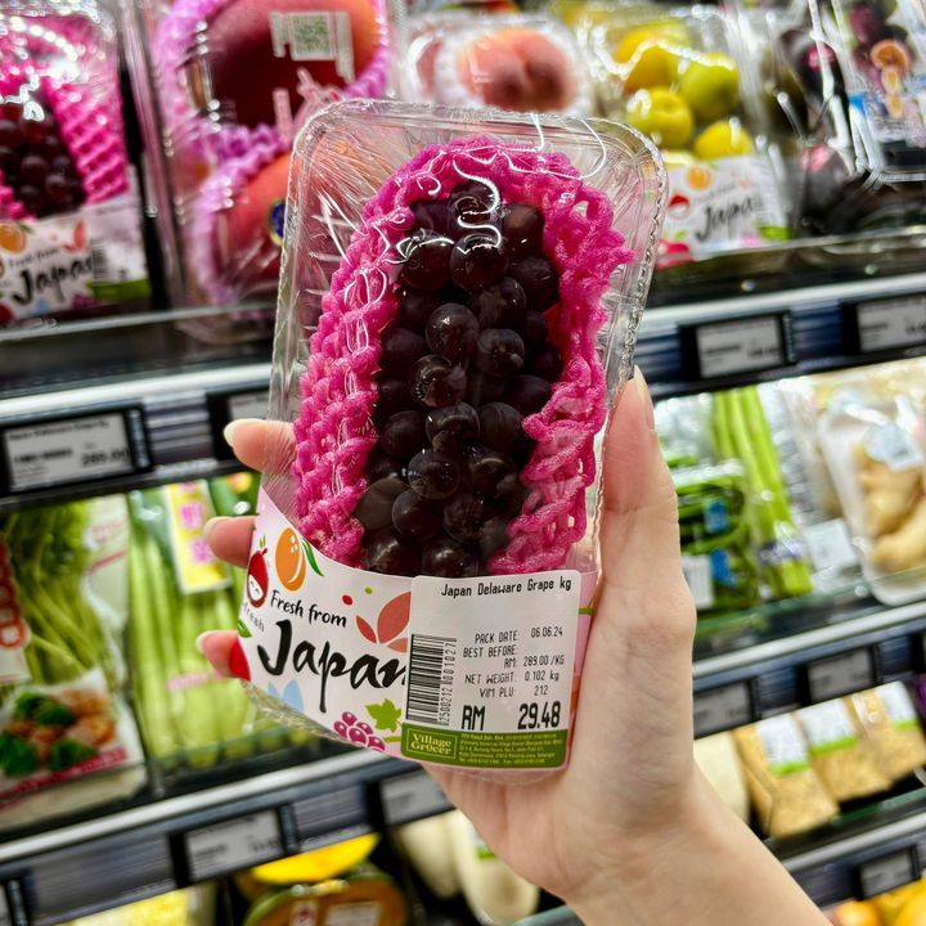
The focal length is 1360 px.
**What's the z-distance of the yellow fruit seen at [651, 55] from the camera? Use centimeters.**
76.5

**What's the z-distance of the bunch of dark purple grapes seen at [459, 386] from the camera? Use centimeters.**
45.0

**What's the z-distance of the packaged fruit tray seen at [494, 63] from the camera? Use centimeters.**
71.9

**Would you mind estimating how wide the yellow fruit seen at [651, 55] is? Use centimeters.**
4.5

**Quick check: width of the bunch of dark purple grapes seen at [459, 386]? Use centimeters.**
5.8

